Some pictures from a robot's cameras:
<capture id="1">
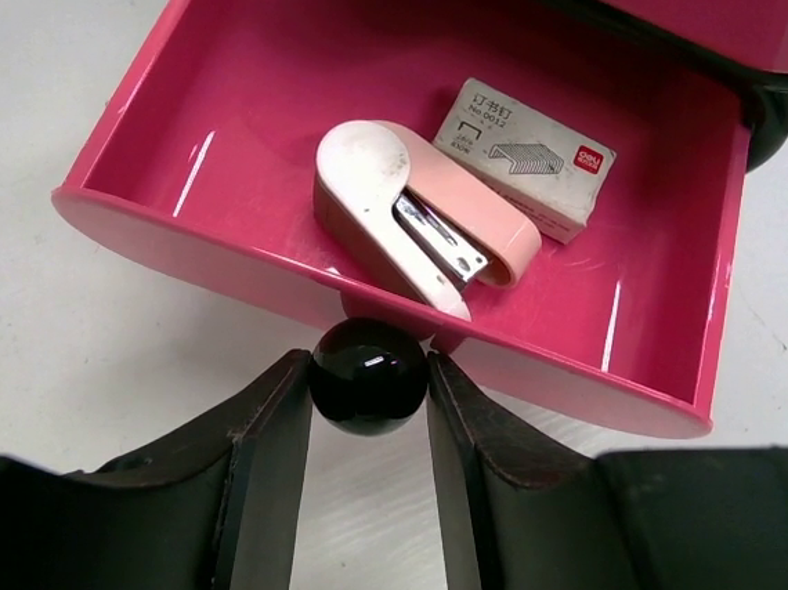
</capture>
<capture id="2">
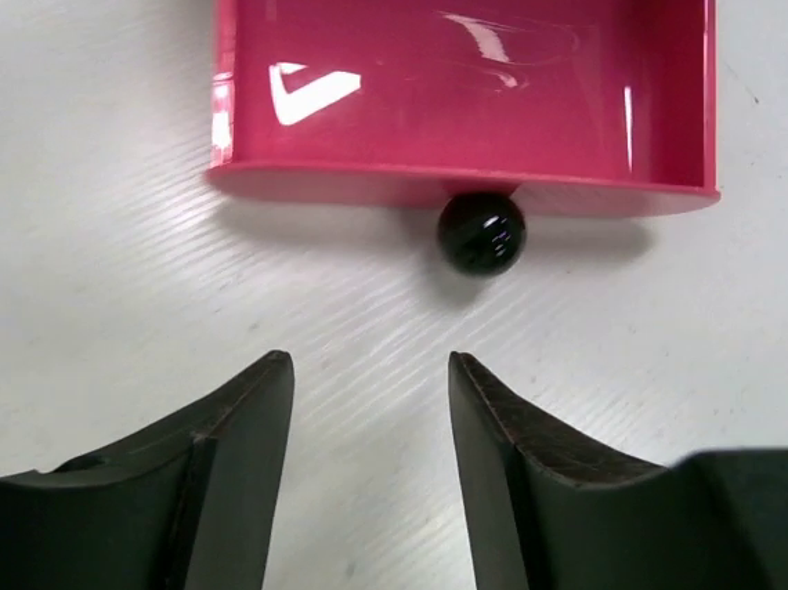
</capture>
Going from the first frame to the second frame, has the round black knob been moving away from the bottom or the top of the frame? the bottom
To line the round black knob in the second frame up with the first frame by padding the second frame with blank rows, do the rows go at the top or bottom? top
